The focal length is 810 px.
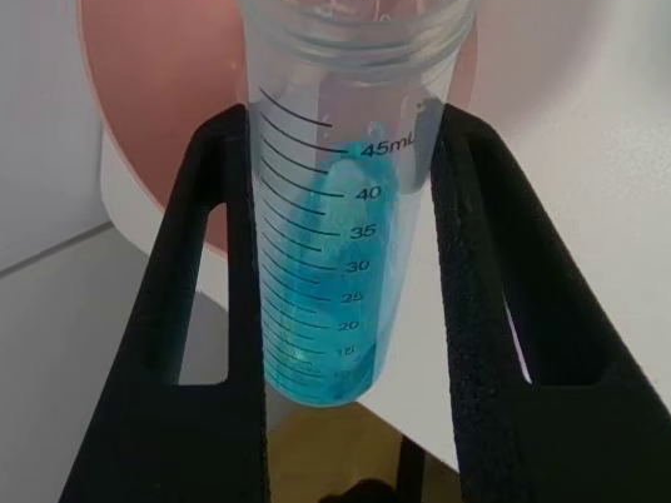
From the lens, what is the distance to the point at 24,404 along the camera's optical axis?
481 mm

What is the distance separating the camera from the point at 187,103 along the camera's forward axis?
0.310 metres

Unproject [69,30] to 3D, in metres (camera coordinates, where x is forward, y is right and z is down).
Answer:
(0.364, -0.126, -0.104)

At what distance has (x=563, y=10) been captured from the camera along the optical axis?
26.6 cm

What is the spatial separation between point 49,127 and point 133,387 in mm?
335

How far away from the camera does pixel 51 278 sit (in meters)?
0.444

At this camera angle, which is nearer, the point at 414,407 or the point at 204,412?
the point at 204,412

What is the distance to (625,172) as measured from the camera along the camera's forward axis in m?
0.277

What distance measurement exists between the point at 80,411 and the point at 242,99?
30.6 cm

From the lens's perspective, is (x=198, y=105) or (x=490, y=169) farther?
(x=198, y=105)

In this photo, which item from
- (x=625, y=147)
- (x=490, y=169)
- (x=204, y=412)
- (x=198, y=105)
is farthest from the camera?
(x=198, y=105)

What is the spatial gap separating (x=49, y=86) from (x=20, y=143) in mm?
30

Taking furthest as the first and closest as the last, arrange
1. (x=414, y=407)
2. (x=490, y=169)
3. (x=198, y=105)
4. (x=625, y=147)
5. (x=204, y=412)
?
(x=414, y=407) > (x=198, y=105) > (x=625, y=147) > (x=490, y=169) > (x=204, y=412)

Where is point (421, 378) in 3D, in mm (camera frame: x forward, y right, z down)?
(365, 36, 54)

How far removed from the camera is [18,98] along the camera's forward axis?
358 mm

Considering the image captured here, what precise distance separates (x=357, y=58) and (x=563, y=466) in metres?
0.053

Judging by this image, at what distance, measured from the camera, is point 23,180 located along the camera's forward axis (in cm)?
38.8

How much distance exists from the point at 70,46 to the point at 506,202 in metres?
0.314

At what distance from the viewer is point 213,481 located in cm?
7.4

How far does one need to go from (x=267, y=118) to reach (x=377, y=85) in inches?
0.72

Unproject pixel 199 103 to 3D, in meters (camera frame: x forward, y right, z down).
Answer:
(0.313, -0.054, -0.059)

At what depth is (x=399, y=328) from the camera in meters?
0.363
